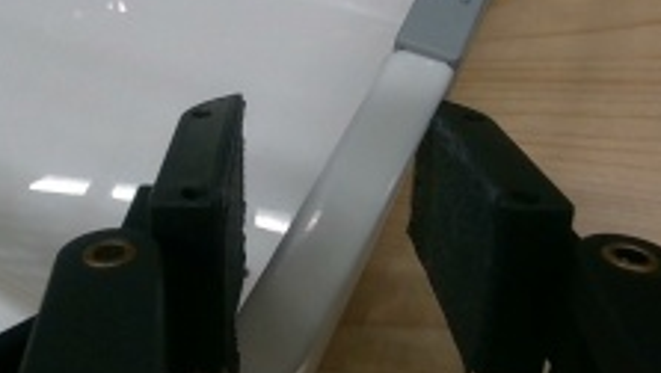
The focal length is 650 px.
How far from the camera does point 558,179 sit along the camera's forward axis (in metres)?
0.18

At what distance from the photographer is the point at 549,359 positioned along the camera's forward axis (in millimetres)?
78

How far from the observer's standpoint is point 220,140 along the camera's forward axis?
3.38 inches

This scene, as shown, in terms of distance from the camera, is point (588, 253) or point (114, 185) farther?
point (114, 185)

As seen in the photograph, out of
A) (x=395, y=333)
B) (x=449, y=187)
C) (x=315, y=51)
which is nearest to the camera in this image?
(x=449, y=187)

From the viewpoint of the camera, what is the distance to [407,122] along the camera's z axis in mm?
96

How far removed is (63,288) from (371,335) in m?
0.11

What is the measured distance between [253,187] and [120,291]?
118 mm

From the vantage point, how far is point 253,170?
0.602 ft

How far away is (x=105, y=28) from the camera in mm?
216

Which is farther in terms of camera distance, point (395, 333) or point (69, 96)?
point (69, 96)

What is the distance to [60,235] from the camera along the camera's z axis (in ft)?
0.59

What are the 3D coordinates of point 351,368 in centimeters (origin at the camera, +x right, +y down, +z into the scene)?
(0.4, 4.3, 15.8)

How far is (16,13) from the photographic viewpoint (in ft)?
0.73

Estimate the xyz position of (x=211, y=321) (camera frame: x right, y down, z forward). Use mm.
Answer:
(-15, 16, 79)

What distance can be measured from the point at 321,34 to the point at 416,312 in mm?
92

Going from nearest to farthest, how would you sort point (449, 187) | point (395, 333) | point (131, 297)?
point (131, 297)
point (449, 187)
point (395, 333)

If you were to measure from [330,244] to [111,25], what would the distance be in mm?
160

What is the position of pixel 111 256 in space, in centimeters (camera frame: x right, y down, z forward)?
(-2.5, 0.8, 7.1)

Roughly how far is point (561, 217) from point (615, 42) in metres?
0.14

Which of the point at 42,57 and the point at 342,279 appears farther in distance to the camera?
the point at 42,57

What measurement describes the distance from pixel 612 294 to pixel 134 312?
4.6 centimetres

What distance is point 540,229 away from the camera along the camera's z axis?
0.245 feet
